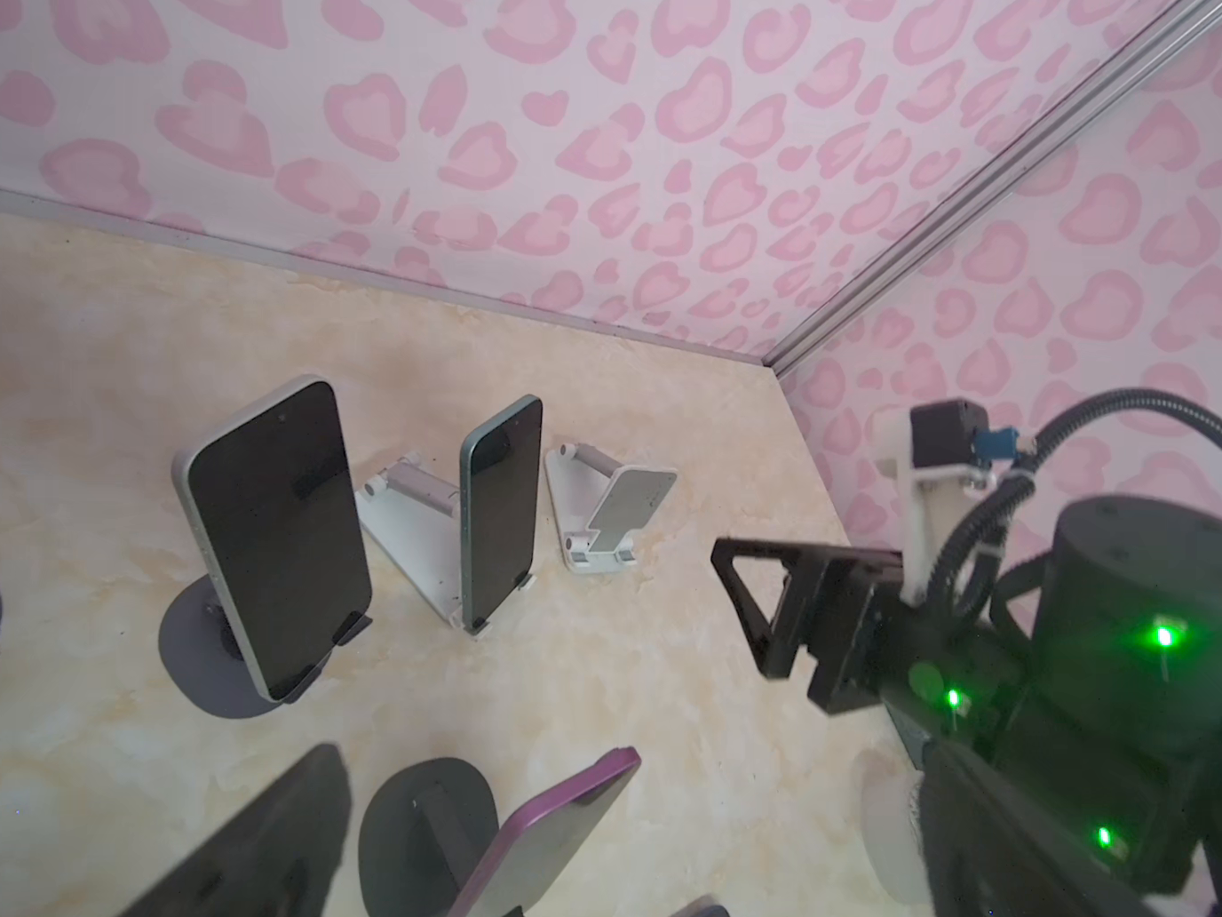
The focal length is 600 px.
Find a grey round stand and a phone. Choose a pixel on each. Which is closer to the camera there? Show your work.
Grey round stand: pixel (196, 644), depth ≈ 32.7 cm
Phone: pixel (261, 481), depth ≈ 24.5 cm
Depths: 24.5 < 32.7
Closer: phone
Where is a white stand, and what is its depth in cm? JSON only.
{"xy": [611, 492], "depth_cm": 46.5}
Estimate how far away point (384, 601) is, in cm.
39.9
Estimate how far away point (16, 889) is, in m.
0.251
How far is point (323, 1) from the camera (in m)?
0.368
